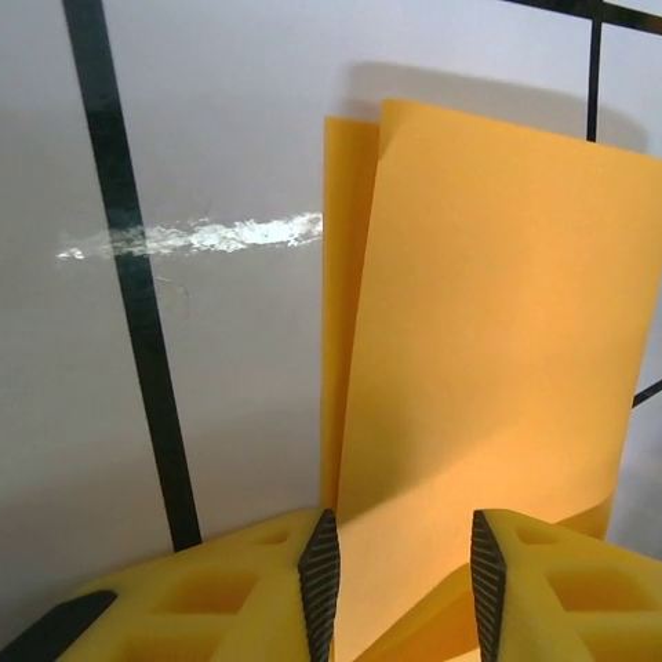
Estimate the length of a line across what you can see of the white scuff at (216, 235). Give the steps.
Real span ≈ 3.4 cm
Edges: (64, 244), (322, 230)
Span in pixels = √((322 − 64)² + (244 − 230)²) = 258 px
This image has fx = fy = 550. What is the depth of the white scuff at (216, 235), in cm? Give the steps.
Distance from the camera = focal length × real span / span in pixels = 550 × 3.4 / 258 = 7.2 cm
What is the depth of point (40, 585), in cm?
6.6
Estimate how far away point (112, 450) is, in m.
0.069
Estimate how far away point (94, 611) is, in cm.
5.9
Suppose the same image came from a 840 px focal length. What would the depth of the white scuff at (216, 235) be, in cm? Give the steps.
Distance from the camera = focal length × real span / span in pixels = 840 × 3.4 / 258 = 11.1 cm
